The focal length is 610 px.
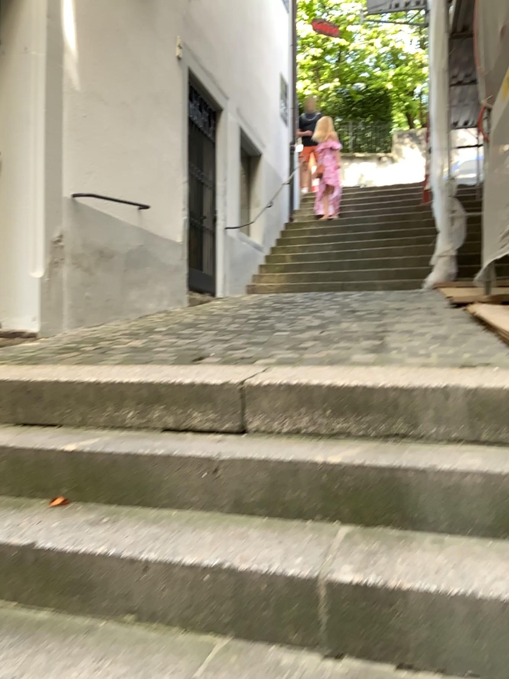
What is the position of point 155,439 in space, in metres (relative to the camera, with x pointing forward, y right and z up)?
(1.78, -0.29, -0.29)

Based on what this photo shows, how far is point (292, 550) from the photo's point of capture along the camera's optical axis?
139 cm

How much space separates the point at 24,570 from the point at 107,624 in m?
0.26

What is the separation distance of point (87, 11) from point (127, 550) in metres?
3.96

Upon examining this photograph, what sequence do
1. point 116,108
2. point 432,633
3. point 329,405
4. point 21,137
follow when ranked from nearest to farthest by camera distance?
1. point 432,633
2. point 329,405
3. point 21,137
4. point 116,108

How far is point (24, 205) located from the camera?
362cm

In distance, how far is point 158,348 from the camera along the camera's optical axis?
2885 mm

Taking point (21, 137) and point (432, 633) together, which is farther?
point (21, 137)

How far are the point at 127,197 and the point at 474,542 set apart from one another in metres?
3.91

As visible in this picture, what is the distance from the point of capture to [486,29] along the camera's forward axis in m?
3.82

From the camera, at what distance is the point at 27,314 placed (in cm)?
361

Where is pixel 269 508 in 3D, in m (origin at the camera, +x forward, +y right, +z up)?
(1.61, 0.04, -0.44)

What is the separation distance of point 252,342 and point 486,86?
2508mm

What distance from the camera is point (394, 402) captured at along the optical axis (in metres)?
1.76

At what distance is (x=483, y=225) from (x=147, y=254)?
257 cm

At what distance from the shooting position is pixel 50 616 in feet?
4.71

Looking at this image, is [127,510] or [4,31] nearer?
[127,510]

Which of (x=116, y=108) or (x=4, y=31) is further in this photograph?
(x=116, y=108)

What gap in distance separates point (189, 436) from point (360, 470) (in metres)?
0.54

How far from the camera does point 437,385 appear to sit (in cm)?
174

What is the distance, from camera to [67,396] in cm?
210

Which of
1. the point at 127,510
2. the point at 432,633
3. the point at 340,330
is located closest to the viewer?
the point at 432,633

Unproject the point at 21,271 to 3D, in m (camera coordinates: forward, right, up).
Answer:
(3.61, -1.39, 0.41)
